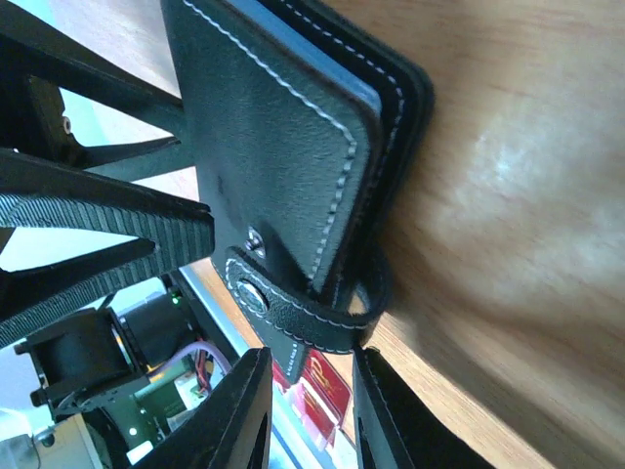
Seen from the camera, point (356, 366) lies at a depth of 3 inches.
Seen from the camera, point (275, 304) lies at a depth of 3 inches.
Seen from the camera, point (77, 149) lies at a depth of 6 inches.
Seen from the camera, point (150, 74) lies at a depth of 7 inches.
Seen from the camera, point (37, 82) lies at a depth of 5 inches.
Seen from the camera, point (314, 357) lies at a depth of 6 inches.
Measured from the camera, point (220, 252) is 5 inches away.
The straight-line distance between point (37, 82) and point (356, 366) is 5 inches.
